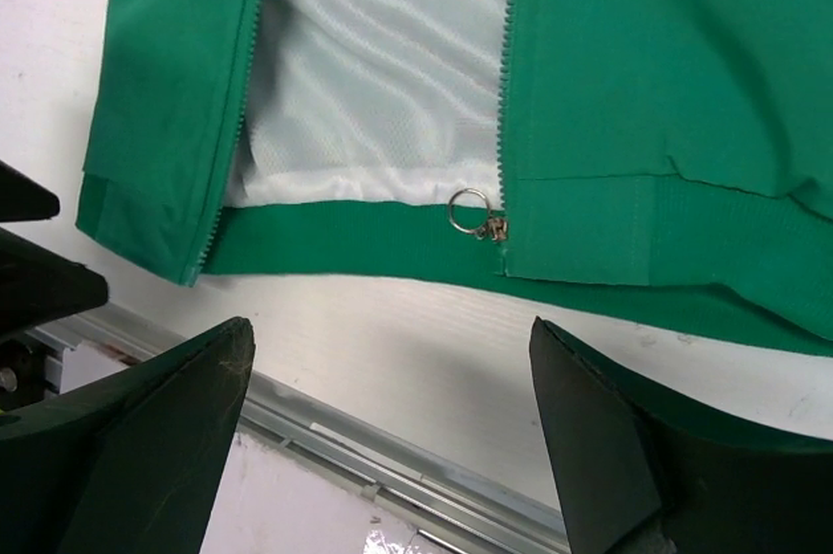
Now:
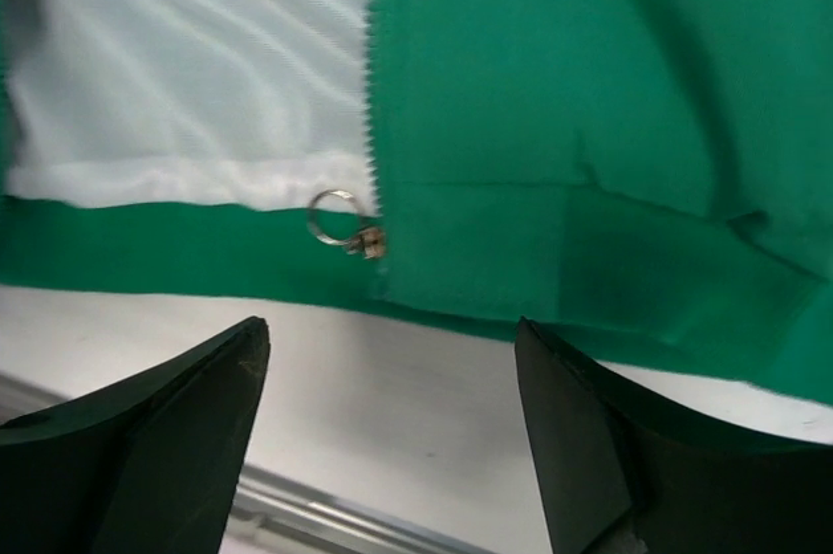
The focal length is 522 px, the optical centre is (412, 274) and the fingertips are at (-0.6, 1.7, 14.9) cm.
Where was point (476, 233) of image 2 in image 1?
[581, 217]
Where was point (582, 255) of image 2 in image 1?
[668, 231]
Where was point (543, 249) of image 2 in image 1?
[635, 228]
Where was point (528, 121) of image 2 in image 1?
[623, 127]
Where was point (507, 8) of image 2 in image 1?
[606, 47]
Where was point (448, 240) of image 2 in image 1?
[557, 223]
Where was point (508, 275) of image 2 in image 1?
[607, 249]
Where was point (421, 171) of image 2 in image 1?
[537, 170]
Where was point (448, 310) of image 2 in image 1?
[559, 279]
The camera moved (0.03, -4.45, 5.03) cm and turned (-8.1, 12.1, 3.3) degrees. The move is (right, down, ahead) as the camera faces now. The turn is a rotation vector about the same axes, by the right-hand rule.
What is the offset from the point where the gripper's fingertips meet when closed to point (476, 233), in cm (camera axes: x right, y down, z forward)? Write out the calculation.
In image 1: (581, 217)
Lens distortion: small
With the camera's turn undone = (581, 217) rotated by (8.1, -12.1, -3.3) degrees = (463, 138)
Parallax in y = 138 - 233 = -95 px
Pixels from centre = 138 - 274 = -136 px
Depth = (focal length * move down - pixels from centre * move ahead) / parallax = (522 * (-4.45) - (-136) * 5.03) / (-95) = (-2322.9 - (-684.08)) / (-95) = -1638.82 / (-95) = 17.3 cm
Right of the camera = (x - centre x) * depth / focal length = (476 - 412) * 17.3 / 522 = 2.1 cm
Down from the camera = (y - centre y) * depth / focal length = (233 - 274) * 17.3 / 522 = -1.4 cm
Offset = (right, down, depth) - fingertips = (2.1, -1.4, 17.3) - (-0.6, 1.7, 14.9) = (2.7, -3.1, 2.4) cm
Between the fingers? no
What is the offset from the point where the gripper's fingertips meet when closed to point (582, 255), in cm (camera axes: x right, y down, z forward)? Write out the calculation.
In image 1: (668, 231)
Lens distortion: small
With the camera's turn undone = (668, 231) rotated by (8.1, -12.1, -3.3) degrees = (542, 150)
Parallax in y = 150 - 255 = -105 px
Pixels from centre = 150 - 274 = -124 px
Depth = (focal length * move down - pixels from centre * move ahead) / parallax = (522 * (-4.45) - (-124) * 5.03) / (-105) = (-2322.9 - (-623.72)) / (-105) = -1699.18 / (-105) = 16.2 cm
Right of the camera = (x - centre x) * depth / focal length = (582 - 412) * 16.2 / 522 = 5.3 cm
Down from the camera = (y - centre y) * depth / focal length = (255 - 274) * 16.2 / 522 = -0.6 cm
Offset = (right, down, depth) - fingertips = (5.3, -0.6, 16.2) - (-0.6, 1.7, 14.9) = (5.9, -2.3, 1.3) cm
Between the fingers? no
